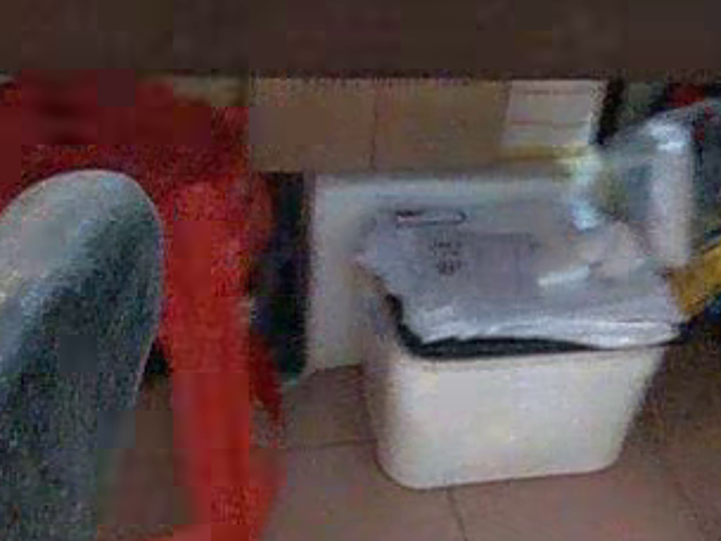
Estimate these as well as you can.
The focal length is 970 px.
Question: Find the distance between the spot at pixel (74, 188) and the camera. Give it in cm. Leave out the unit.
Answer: 9

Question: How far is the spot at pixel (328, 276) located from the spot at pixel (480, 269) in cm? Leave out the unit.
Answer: 23

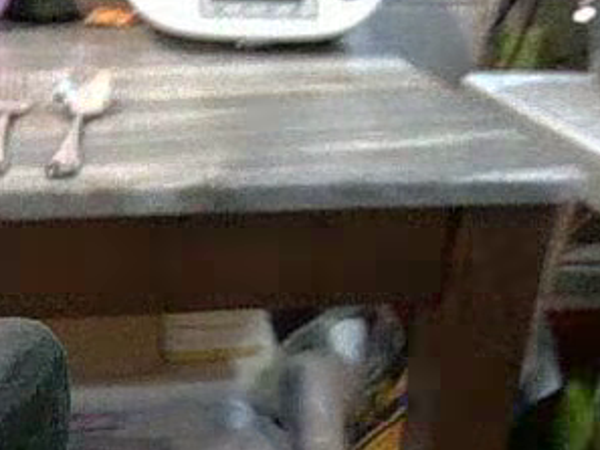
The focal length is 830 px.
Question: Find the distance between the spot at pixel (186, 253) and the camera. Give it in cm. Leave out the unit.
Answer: 50

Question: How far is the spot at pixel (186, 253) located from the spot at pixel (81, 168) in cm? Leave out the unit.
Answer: 8

